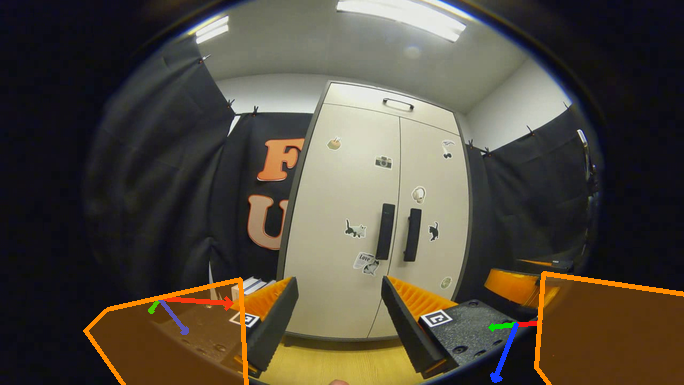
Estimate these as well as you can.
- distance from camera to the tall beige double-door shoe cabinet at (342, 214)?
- About 41.4 cm
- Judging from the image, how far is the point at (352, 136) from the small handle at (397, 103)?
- About 27.7 cm
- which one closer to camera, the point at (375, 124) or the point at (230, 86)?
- The point at (375, 124)
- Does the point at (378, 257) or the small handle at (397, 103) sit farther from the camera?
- The small handle at (397, 103)
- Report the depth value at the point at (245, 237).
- About 89.1 cm
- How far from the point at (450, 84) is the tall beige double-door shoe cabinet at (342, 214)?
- About 226.9 cm
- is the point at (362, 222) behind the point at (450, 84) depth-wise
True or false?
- False
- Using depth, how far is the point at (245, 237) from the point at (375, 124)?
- About 96.5 cm
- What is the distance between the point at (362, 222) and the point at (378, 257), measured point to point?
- About 10.8 cm
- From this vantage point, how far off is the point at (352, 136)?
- About 47.2 cm
